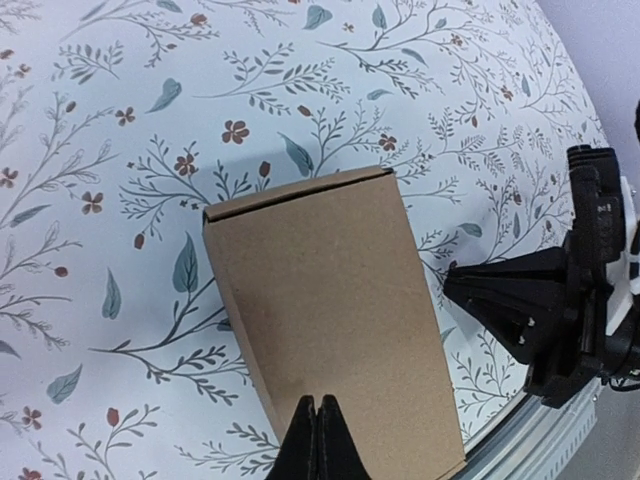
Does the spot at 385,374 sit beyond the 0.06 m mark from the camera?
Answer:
yes
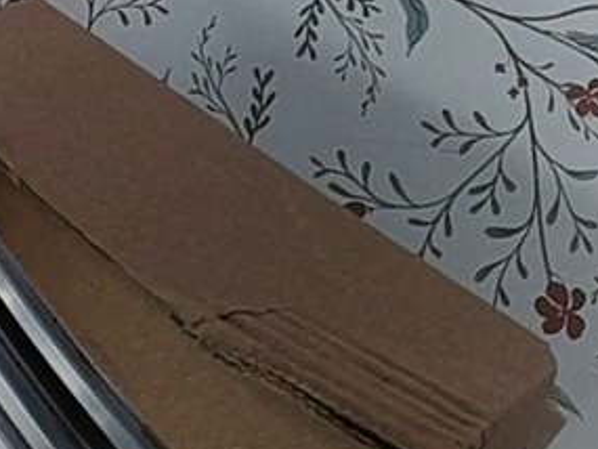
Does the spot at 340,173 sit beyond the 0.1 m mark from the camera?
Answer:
yes
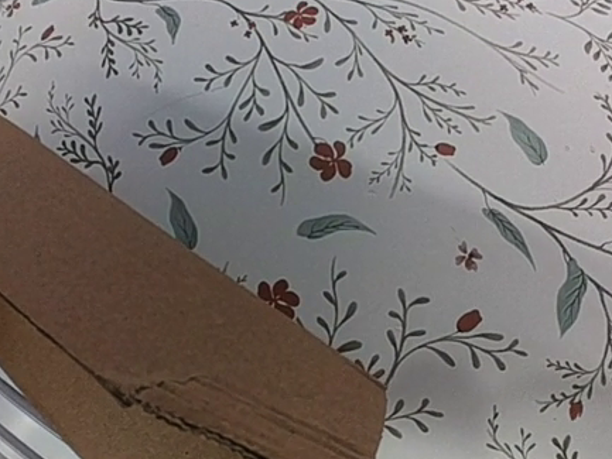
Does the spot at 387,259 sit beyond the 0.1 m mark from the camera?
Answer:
yes
